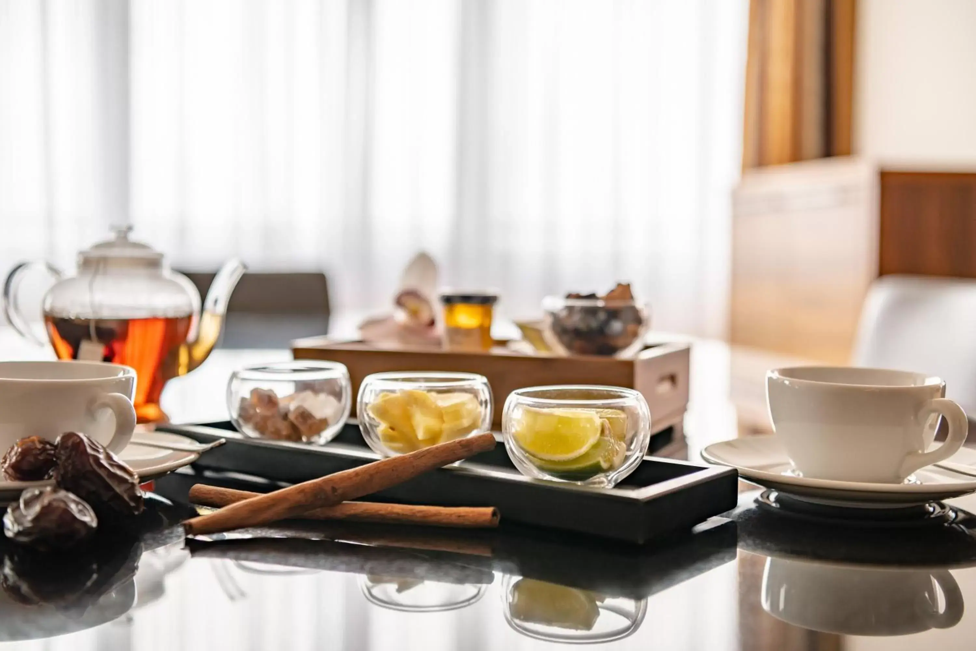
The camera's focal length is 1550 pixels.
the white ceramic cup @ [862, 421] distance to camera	88.0 cm
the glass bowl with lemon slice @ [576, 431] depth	82.1 cm
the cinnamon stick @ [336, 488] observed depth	80.5 cm
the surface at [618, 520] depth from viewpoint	77.3 cm
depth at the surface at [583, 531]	78.6 cm
